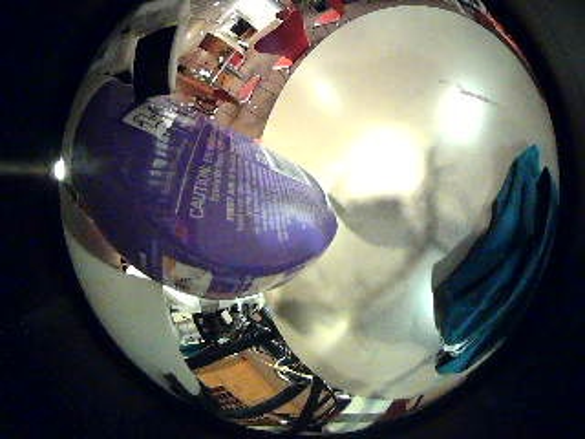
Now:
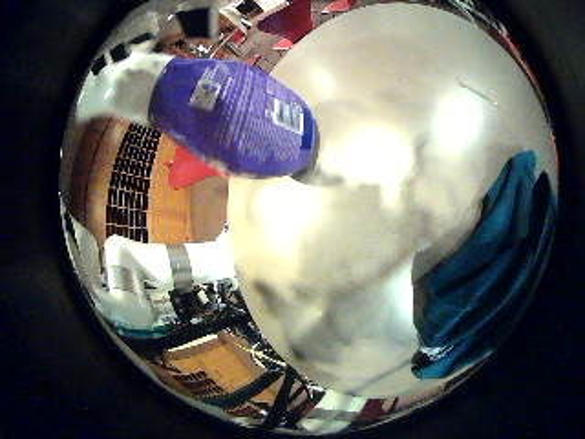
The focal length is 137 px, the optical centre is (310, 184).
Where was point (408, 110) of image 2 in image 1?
[413, 122]
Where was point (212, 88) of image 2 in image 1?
moved
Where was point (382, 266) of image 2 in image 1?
[402, 276]
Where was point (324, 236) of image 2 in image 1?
[345, 254]
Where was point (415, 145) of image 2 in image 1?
[424, 157]
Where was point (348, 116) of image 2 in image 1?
[356, 135]
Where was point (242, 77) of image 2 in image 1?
moved
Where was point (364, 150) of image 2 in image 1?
[376, 168]
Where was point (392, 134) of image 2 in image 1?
[400, 149]
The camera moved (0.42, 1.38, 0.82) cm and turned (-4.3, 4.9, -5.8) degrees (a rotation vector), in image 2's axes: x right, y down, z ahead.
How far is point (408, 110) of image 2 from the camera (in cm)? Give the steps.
In image 1: (413, 122)
Lens distortion: too large to triangulate
Estimated depth ≈ 11.5 cm
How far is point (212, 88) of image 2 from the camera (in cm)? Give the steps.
In image 1: it moved, so can't triangulate
Estimated depth ≈ 6.9 cm
